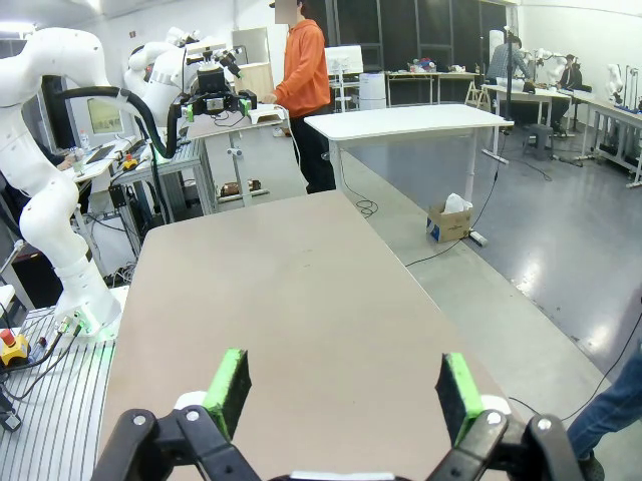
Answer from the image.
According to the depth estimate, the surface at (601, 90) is four hundred thirteen centimetres from the camera.
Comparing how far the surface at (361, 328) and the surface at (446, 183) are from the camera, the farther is the surface at (446, 183).
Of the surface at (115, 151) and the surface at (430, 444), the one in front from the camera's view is the surface at (430, 444).
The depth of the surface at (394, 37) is five hundred eleven centimetres.
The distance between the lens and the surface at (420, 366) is fifty-two centimetres.
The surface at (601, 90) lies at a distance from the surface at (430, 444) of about six hundred forty-one centimetres.
